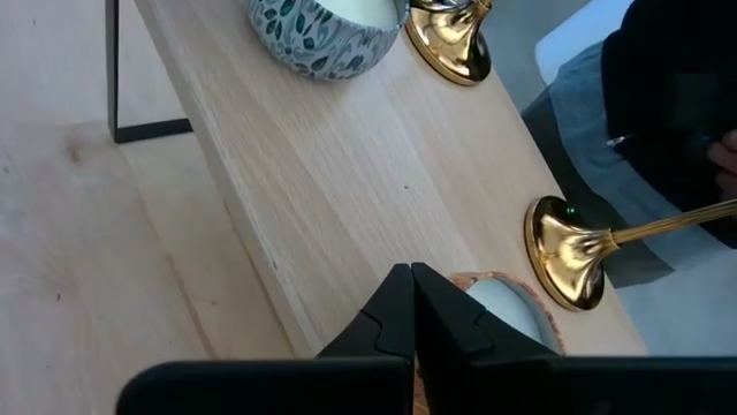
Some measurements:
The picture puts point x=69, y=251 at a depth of two hundred twelve millimetres.
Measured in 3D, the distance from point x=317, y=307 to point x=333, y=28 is ninety-five millimetres.
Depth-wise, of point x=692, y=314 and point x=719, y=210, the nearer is point x=719, y=210.
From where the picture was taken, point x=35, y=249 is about two hundred four millimetres away.
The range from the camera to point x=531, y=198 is two hundred eighteen millimetres.
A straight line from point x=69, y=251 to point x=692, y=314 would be two thousand eight hundred ninety-eight millimetres long.
